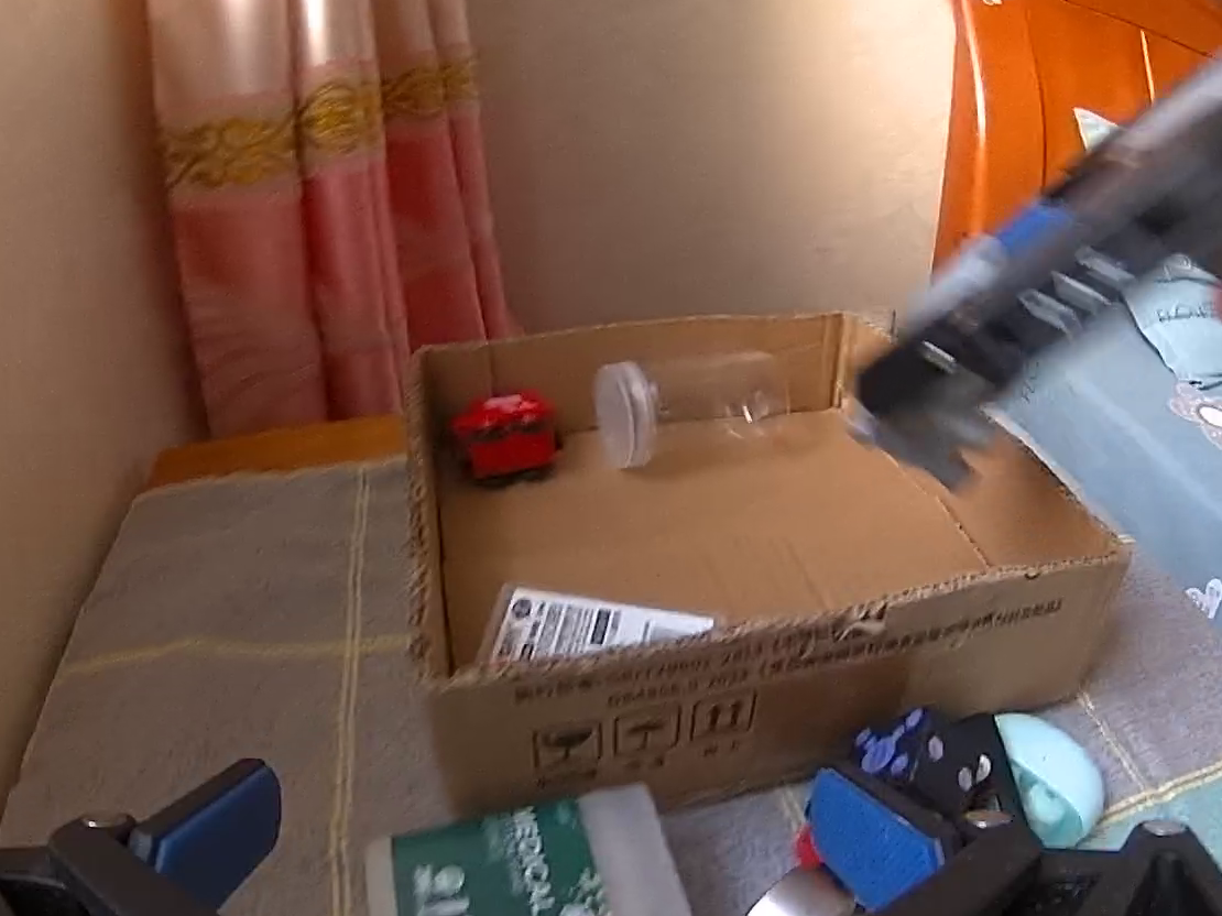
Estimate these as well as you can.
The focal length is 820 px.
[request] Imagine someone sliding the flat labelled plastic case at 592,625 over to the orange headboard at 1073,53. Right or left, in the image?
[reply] right
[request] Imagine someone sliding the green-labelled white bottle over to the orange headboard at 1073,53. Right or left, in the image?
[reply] right
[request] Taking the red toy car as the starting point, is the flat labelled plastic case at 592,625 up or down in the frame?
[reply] down
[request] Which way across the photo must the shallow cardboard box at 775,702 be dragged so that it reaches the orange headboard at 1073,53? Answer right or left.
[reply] right
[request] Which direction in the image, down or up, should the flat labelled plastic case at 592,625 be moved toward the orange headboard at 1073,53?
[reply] up
